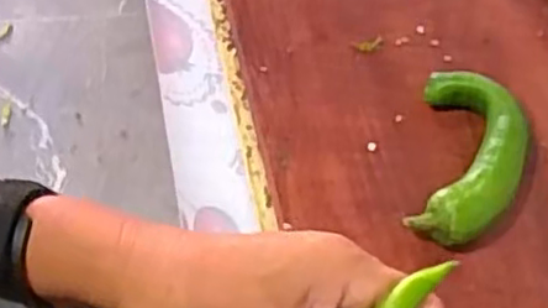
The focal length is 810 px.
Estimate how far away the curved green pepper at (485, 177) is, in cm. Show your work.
Edge pixels: (481, 74), (453, 249)
Real size ≈ 9.0 cm
Size in pixels = sqrt((481 - 453)^2 + (249 - 74)^2) = 177 px
Depth = focal length * real size / size in pixels = 810 * 9.0 / 177 = 41.2 cm
